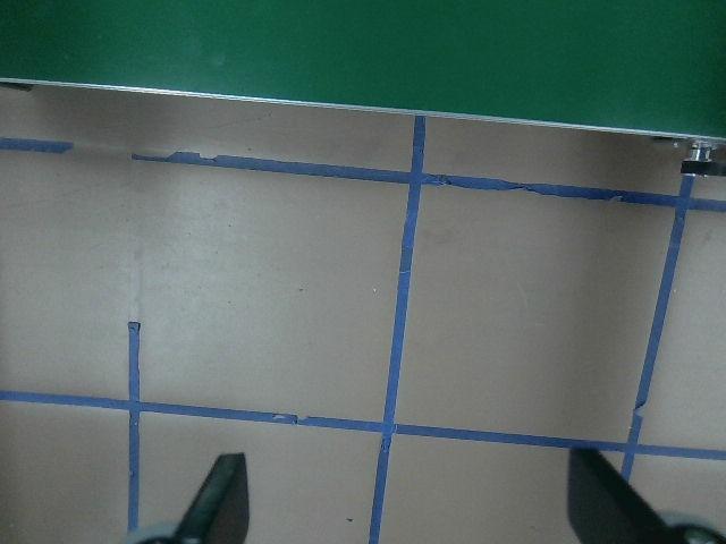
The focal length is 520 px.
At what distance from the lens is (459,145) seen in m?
0.46

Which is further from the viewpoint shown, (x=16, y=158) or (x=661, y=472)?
(x=661, y=472)

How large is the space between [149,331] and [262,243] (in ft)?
0.46

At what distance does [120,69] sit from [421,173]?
0.818 feet

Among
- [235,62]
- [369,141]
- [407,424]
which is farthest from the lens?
[407,424]

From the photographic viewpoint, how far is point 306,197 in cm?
47.0

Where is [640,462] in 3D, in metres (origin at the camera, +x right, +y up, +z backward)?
(0.271, -0.190, -0.519)

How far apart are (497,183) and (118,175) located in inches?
13.27

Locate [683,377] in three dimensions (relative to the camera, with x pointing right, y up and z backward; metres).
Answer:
(0.303, -0.102, -0.501)

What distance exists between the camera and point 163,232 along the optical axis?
0.48m

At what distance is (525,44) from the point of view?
376 mm

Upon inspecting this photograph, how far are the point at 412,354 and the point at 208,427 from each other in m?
0.21

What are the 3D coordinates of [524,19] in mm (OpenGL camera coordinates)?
(112, 179, -373)

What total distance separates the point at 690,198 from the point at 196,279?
45.2cm

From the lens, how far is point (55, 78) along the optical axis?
38.1cm

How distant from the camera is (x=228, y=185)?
0.47 m

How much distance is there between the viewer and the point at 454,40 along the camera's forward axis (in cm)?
37.5

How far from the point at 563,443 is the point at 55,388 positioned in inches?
19.66

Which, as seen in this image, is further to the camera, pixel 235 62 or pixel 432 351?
pixel 432 351

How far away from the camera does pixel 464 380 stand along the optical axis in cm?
50.3

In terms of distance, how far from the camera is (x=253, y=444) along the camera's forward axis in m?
0.52

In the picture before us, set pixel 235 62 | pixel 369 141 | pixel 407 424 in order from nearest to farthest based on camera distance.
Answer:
pixel 235 62 → pixel 369 141 → pixel 407 424

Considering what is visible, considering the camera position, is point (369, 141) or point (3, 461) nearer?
point (369, 141)
